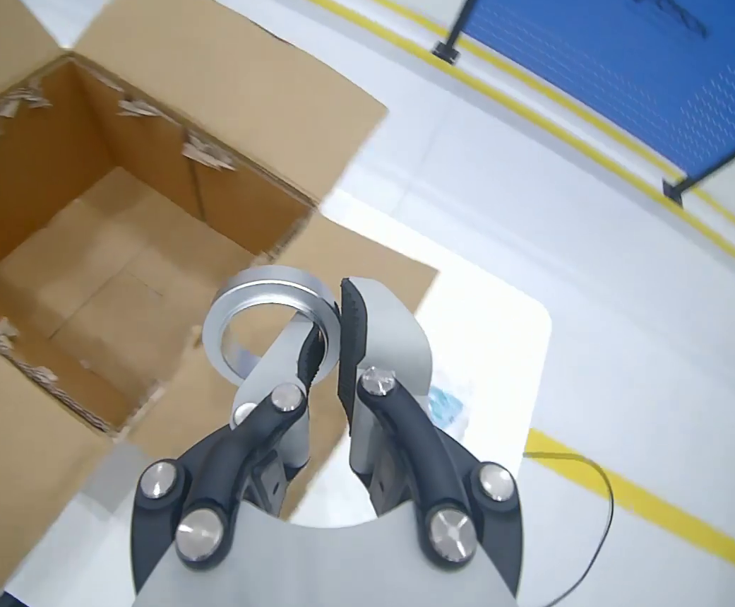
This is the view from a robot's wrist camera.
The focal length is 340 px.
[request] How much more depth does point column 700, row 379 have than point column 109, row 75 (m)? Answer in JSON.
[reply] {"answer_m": 1.196}
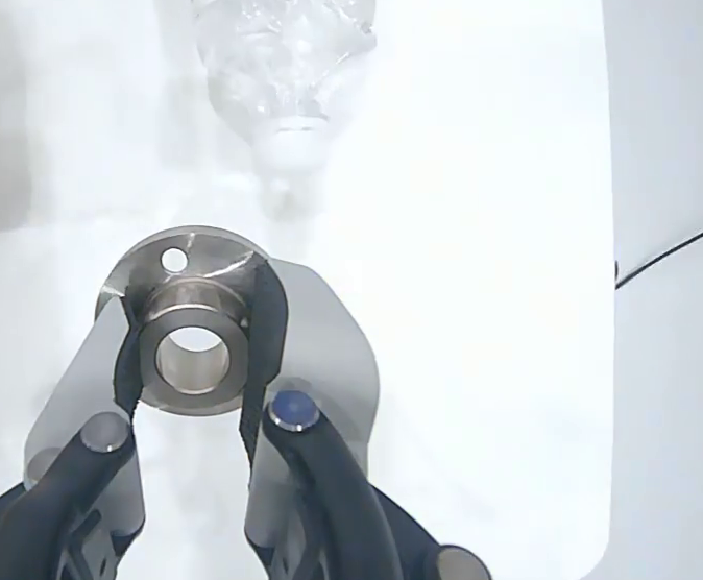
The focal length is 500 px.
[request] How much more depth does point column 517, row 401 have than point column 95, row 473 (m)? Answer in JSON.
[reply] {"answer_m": 0.194}
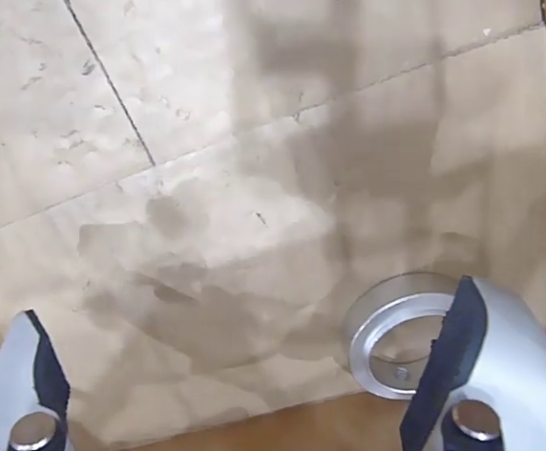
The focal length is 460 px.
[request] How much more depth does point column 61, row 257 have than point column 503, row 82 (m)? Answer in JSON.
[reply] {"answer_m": 0.021}
